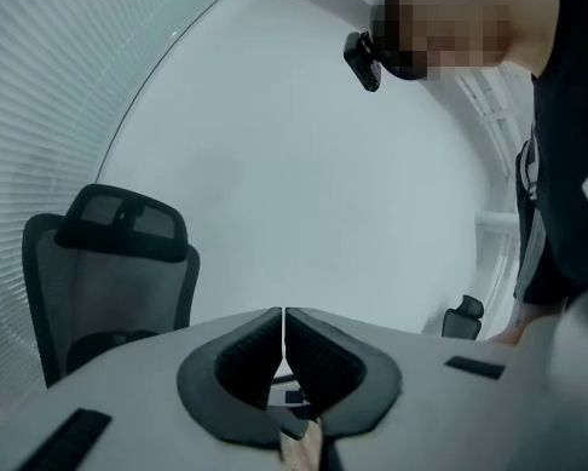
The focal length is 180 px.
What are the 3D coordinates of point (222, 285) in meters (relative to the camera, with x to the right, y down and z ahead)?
(-0.305, 0.217, 0.741)

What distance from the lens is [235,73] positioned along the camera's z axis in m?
0.64

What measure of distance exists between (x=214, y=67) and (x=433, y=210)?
5.526ft

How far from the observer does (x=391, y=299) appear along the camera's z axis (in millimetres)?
1133

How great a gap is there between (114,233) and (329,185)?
877 millimetres

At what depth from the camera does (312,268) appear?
88.6 cm

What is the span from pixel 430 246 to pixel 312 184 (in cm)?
107.8

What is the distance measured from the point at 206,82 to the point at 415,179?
1.38 m

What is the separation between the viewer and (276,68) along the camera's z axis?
0.72m

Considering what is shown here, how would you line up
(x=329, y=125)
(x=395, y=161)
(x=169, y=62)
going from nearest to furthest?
(x=169, y=62) → (x=329, y=125) → (x=395, y=161)

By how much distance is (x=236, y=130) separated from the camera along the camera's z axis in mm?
687

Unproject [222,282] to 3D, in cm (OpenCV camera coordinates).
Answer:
(-30.4, 20.6, 73.8)

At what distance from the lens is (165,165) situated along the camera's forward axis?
599 mm

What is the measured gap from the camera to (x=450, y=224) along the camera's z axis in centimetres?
133.5

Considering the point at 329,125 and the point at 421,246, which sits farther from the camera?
the point at 421,246

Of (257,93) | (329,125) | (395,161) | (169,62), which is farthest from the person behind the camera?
(395,161)

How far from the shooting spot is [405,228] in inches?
43.75

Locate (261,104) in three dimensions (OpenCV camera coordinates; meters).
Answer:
(-0.144, -0.605, 0.714)

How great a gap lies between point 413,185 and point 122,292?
61.79 inches

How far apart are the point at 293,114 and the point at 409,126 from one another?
91.8cm

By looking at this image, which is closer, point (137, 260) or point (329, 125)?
point (137, 260)

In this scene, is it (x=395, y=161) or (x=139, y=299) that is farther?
(x=395, y=161)

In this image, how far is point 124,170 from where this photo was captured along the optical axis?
1.682 ft
